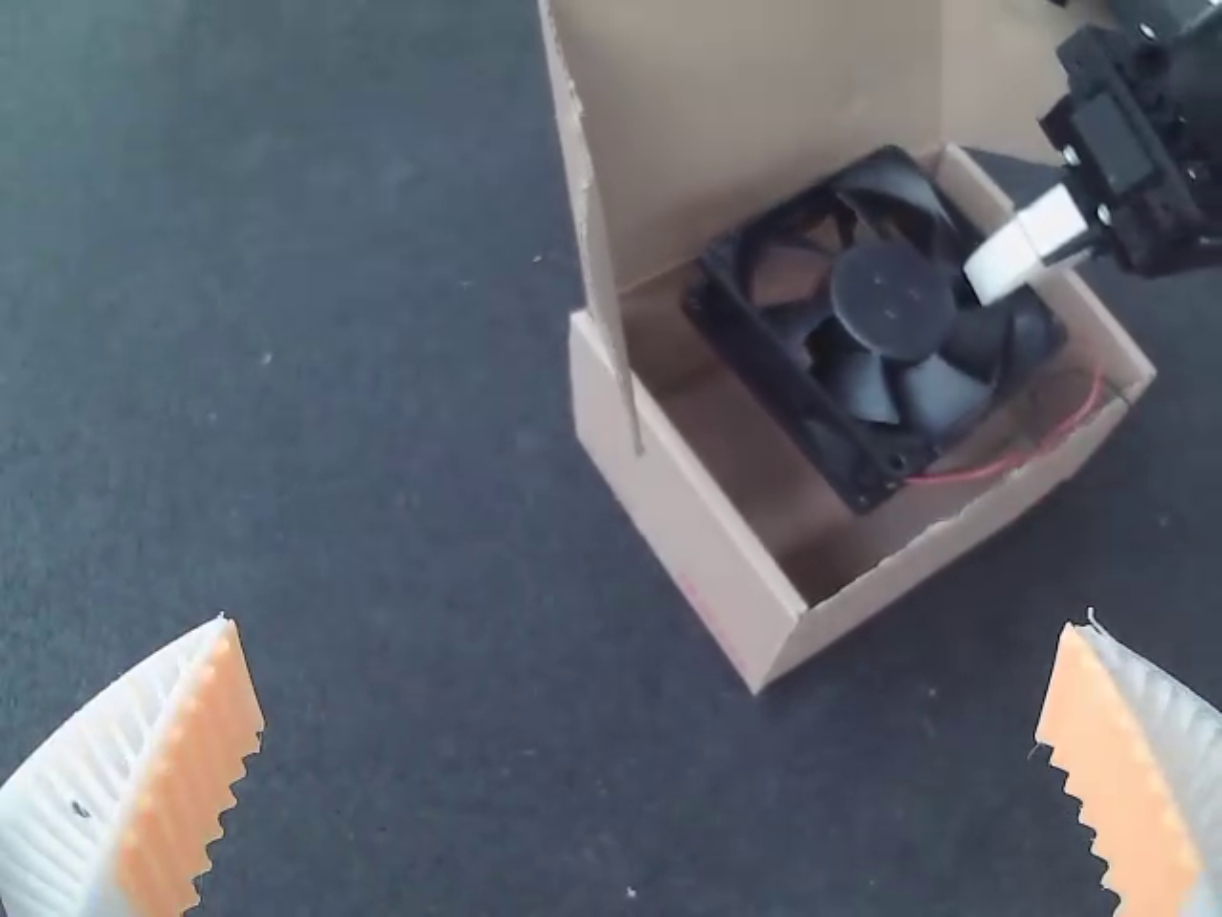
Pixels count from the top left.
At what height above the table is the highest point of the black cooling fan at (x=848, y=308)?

Its top is 12.2 centimetres up.

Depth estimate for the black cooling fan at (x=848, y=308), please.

Roughly 31.9 centimetres from the viewpoint.

